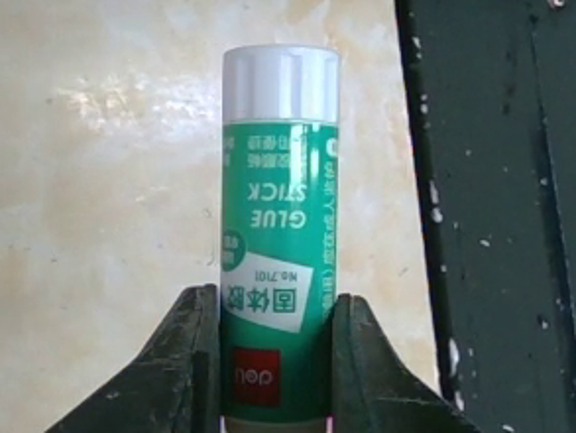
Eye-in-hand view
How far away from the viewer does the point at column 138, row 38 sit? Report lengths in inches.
about 12.5 inches
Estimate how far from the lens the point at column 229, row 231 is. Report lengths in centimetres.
about 13.7 centimetres
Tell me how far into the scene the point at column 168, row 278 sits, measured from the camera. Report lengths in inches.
about 12.1 inches
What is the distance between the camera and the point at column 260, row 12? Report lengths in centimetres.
about 34.1 centimetres
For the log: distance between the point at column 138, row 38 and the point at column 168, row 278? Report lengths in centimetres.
about 9.1 centimetres
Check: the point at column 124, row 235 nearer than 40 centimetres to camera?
yep
